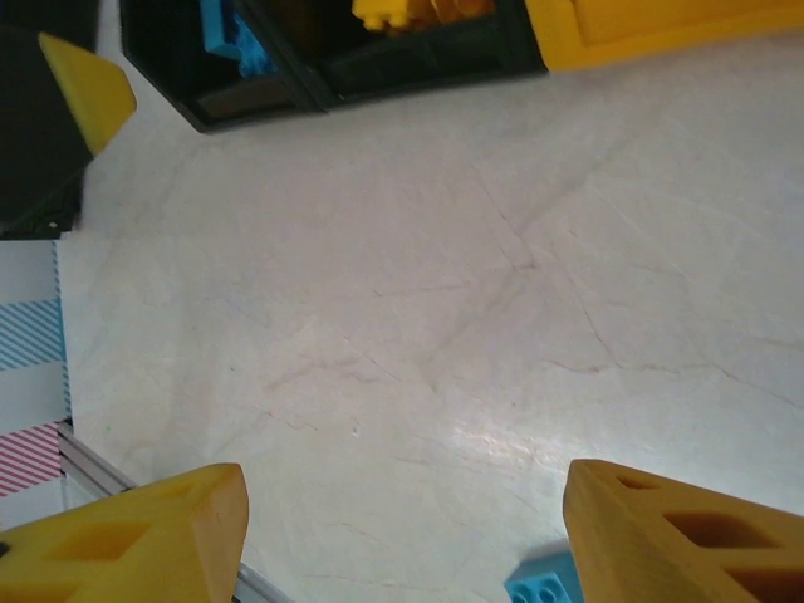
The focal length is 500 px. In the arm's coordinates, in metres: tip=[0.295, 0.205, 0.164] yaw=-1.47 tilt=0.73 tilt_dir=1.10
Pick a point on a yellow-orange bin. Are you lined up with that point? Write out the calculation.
Yellow-orange bin: pixel (653, 28)
Going straight down, the gripper lands at: (615, 357)
Offset right in the picture ≈ 0.020 m
Offset up in the picture ≈ 0.117 m
Picture right, in the arm's axes = (cos(yaw), sin(yaw)) = (cos(-1.47), sin(-1.47)) = (0.101, -0.995)
Picture up, in the arm's axes = (-sin(yaw), cos(yaw)) = (0.995, 0.101)
Move = offset right × picture right + offset up × picture up = 0.020 × (0.101, -0.995) + 0.117 × (0.995, 0.101) = (0.118, -0.008) m
Goal = tip + move = (0.295, 0.205) + (0.118, -0.008) = (0.413, 0.197) m
Length of the move = √(0.118² + (-0.008)²) = 0.118 m
Lined up (within 0.02 m)? 0.118 ≥ 0.02, so no
